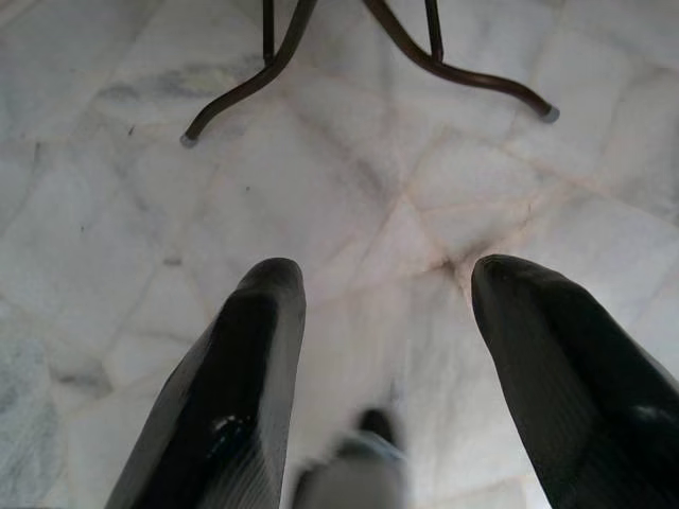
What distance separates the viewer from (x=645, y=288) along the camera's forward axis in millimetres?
634

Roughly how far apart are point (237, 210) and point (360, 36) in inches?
16.66

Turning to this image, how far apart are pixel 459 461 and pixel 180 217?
61.5 cm

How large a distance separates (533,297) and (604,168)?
29.70 inches

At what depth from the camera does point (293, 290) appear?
88 mm

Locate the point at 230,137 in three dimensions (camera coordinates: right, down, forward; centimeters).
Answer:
(-20.7, -21.8, 81.5)

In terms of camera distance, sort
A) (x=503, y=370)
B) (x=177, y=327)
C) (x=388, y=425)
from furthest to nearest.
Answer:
(x=177, y=327) → (x=388, y=425) → (x=503, y=370)

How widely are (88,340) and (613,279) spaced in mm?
870

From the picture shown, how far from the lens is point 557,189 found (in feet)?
2.27

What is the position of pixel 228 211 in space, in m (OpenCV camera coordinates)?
(-0.199, -0.071, 0.768)

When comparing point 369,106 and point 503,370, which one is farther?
point 369,106

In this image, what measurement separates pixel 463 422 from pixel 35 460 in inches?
27.08

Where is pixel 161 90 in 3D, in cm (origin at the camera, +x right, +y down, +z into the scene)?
(-35.6, -32.3, 85.2)

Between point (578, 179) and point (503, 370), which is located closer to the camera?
point (503, 370)

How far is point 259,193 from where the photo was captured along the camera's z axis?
2.519 feet

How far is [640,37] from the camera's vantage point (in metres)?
0.80

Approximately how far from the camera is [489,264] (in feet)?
0.31

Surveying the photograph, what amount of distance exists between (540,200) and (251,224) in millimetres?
487

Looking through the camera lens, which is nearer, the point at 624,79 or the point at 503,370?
the point at 503,370

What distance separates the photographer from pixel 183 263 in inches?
29.61

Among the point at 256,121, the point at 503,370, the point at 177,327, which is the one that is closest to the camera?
the point at 503,370

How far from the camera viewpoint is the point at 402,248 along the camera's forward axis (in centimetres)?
70.0

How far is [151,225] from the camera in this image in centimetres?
78.9
